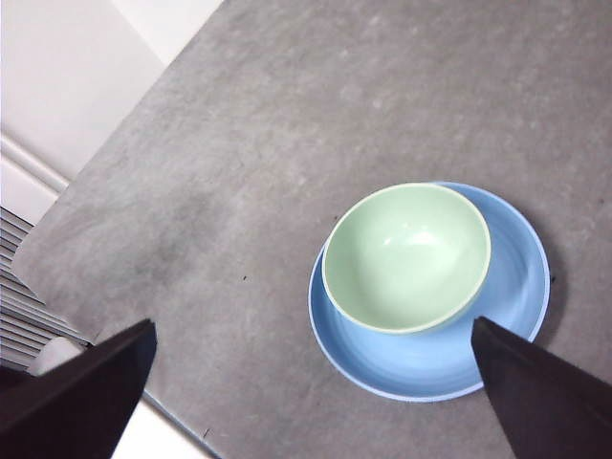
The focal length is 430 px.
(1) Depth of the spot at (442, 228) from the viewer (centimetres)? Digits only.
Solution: 38.3
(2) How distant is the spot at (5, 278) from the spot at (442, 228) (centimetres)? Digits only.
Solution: 137.4
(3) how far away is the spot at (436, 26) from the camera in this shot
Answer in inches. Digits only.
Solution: 22.2
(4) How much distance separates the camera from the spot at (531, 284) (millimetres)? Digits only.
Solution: 336
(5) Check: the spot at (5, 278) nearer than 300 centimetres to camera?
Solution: Yes
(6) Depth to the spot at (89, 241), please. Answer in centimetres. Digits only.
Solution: 64.5
